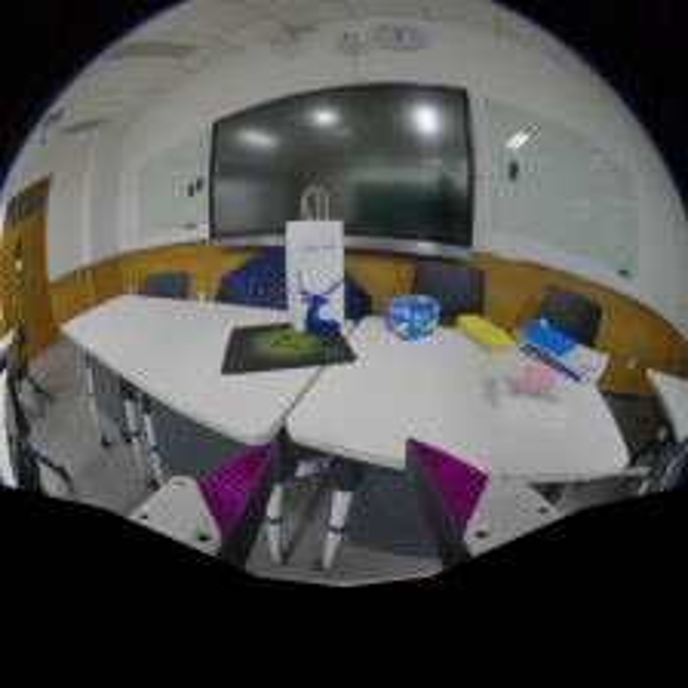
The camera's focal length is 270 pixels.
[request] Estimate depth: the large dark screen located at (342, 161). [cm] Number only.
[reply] 137
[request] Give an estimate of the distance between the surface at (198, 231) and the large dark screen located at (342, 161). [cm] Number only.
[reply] 147
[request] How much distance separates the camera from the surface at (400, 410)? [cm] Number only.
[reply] 44
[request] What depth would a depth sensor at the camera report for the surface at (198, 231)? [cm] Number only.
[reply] 202
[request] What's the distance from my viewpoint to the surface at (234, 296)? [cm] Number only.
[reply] 130
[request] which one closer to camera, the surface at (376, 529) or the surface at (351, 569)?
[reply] surface at (376, 529)
